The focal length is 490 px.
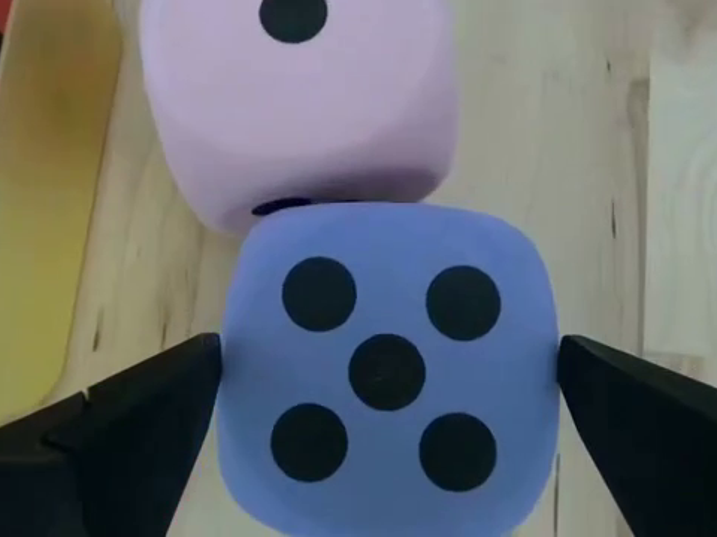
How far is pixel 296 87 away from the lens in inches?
4.61

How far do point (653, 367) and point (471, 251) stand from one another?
42mm

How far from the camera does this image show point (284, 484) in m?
0.10

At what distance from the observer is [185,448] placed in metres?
0.09

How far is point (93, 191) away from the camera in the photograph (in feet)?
0.63

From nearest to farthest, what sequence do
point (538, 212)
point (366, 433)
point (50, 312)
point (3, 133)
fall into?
point (366, 433) < point (3, 133) < point (50, 312) < point (538, 212)

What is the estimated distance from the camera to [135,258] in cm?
19.3

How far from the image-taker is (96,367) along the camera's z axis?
18.8cm

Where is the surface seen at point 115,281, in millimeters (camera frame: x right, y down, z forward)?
(-98, 5, 192)

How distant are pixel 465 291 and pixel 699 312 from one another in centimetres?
13.6

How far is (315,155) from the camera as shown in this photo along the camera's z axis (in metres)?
0.12

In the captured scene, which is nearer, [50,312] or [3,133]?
[3,133]

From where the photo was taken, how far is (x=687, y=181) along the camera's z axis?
0.20 meters

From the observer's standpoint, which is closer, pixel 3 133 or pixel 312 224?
pixel 312 224

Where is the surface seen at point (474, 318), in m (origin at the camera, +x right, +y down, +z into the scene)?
(0.026, 0.011, 0.110)

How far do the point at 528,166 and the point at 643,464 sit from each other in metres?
0.14

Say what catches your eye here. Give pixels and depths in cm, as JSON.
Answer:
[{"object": "pink die", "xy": [293, 90], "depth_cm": 11.7}, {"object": "purple die", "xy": [389, 375], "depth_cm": 10.7}]

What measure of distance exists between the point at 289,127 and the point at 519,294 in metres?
0.07
